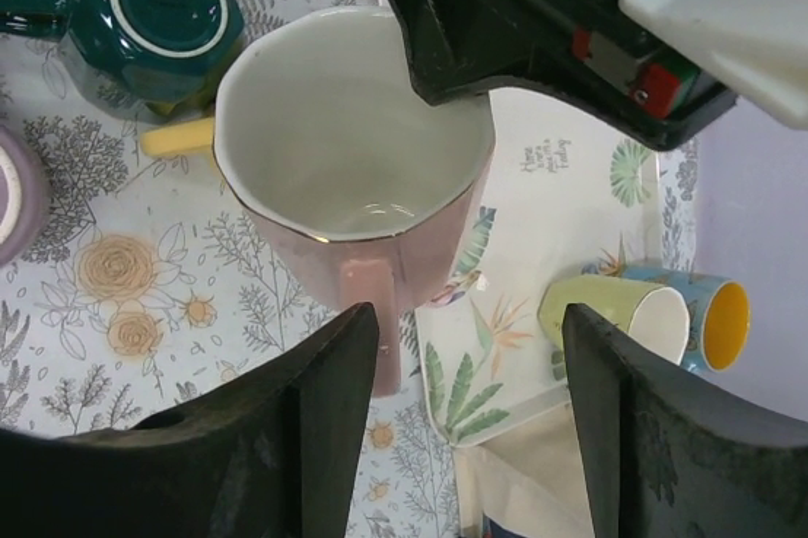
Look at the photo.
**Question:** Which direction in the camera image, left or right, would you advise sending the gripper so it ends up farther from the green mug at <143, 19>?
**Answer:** right

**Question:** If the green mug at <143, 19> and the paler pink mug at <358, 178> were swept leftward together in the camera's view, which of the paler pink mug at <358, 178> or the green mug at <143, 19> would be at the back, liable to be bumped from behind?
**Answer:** the paler pink mug

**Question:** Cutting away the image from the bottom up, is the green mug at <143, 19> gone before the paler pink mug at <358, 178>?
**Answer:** no

